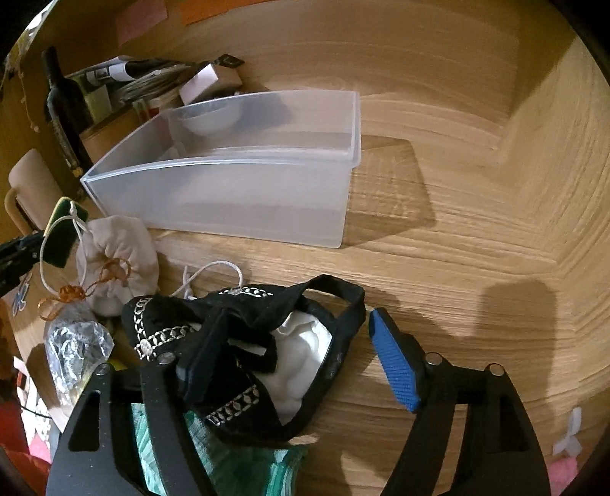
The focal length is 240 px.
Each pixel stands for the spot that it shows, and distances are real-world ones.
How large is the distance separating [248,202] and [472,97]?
1.144ft

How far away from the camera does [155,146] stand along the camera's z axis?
23.8cm

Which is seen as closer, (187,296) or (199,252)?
(187,296)

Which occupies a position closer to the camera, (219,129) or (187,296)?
(187,296)

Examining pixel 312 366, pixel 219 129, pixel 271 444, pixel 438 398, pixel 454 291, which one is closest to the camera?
pixel 438 398

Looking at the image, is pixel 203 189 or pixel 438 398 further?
pixel 203 189

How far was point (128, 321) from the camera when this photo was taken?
97 millimetres

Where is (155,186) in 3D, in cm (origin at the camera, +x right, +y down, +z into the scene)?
(-10.7, -4.9, 14.5)

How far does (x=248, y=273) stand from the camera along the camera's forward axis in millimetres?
157

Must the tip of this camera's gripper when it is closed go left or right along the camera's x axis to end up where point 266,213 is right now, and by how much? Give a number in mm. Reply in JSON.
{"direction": "left", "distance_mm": 23}

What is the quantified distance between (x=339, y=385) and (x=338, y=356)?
0.017 m

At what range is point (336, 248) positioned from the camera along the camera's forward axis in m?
0.164

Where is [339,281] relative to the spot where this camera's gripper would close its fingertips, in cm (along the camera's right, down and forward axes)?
(2.2, -1.9, 0.9)

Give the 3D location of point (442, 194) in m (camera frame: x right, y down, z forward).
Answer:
(0.140, -0.058, 0.196)

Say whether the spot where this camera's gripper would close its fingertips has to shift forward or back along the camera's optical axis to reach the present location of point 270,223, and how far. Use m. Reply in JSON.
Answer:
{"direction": "forward", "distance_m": 0.026}

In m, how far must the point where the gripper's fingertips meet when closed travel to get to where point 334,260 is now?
0.048

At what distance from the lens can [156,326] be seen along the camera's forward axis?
9.5 centimetres

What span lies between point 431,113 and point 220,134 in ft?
0.983

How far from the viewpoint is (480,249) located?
151 millimetres

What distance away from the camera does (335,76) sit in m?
0.266

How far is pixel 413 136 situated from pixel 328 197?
0.250m

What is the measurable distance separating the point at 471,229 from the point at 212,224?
0.712 ft

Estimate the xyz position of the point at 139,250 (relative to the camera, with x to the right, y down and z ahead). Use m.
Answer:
(-0.114, -0.002, 0.139)

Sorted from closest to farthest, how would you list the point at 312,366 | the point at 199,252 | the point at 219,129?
the point at 312,366
the point at 199,252
the point at 219,129

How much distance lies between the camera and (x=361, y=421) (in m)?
0.093

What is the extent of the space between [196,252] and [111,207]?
0.387ft

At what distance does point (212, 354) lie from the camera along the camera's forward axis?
8.2 cm
